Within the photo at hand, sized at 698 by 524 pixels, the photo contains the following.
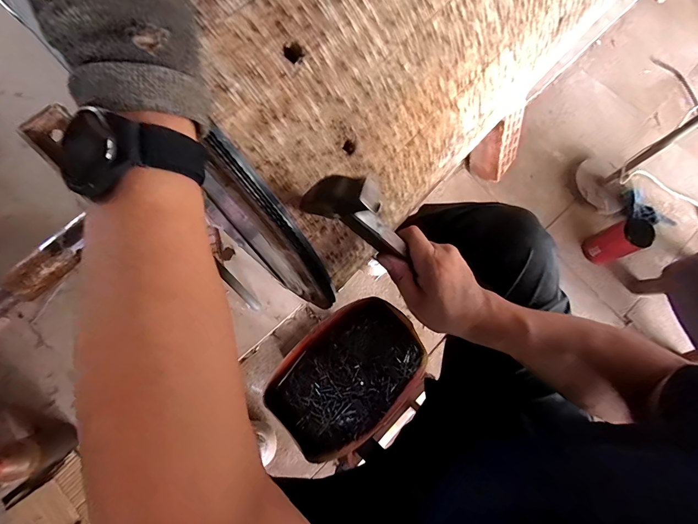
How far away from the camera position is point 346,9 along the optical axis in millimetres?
308

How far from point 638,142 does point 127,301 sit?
4.550ft

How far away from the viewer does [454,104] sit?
42.3 cm

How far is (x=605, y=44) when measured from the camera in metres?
1.175

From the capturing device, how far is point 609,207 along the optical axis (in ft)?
3.305

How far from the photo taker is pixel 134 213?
19.1cm

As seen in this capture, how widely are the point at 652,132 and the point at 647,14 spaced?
0.484 metres

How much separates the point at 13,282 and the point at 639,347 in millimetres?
724

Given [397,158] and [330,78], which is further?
[397,158]

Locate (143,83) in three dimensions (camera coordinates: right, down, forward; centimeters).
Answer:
(-11.6, -10.1, 20.3)

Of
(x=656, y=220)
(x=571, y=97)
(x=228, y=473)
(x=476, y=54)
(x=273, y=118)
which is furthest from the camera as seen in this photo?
(x=571, y=97)

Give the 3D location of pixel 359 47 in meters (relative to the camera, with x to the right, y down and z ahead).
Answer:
(0.009, -0.192, 0.321)

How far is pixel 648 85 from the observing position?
3.788 feet

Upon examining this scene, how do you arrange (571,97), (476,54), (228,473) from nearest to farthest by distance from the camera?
(228,473)
(476,54)
(571,97)

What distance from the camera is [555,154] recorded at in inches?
41.80

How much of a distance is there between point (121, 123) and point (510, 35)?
44.7 cm

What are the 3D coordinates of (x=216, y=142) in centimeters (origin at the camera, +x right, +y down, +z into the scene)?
(-10.2, -9.2, 27.8)

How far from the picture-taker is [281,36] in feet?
0.947

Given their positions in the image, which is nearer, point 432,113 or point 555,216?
point 432,113

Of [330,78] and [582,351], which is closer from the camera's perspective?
[330,78]

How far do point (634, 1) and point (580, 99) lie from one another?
49.9 cm

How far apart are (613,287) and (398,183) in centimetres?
85.5

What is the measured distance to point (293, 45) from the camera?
296 millimetres
